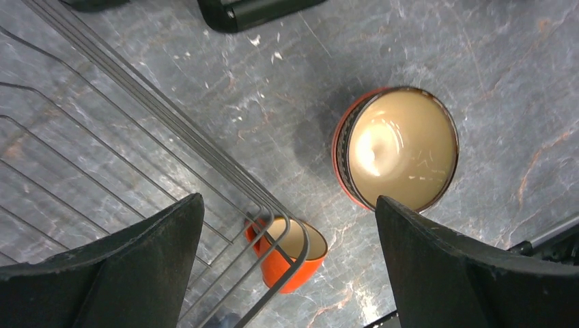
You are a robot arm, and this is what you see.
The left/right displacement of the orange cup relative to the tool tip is 1.6 cm left.
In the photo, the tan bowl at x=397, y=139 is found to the right of the gripper.
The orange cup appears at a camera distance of 26.4 cm.
